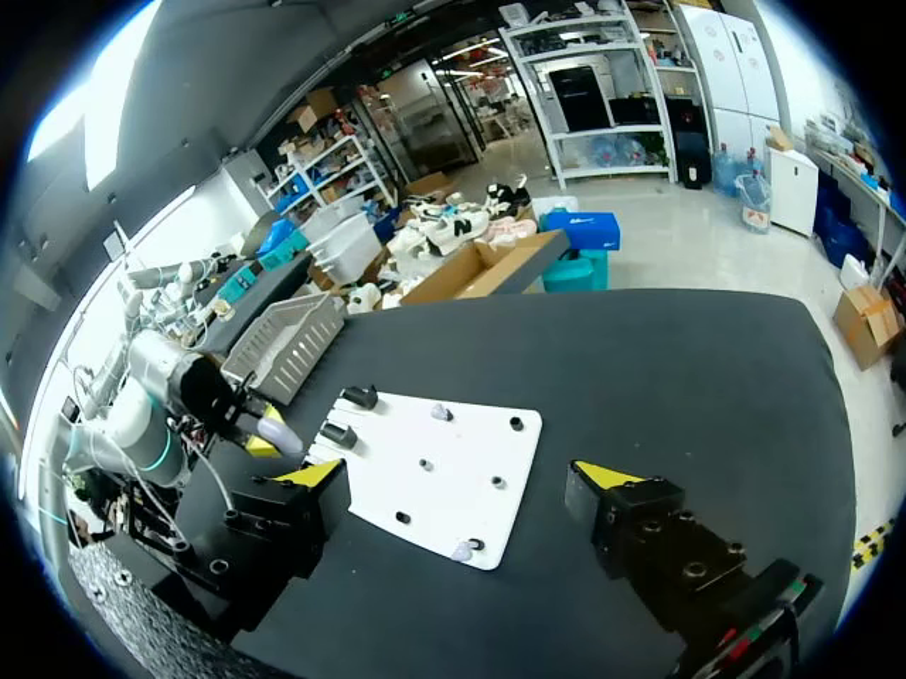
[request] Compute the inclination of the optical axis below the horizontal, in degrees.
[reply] approx. 38°
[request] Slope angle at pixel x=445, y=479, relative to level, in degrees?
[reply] approx. 0°
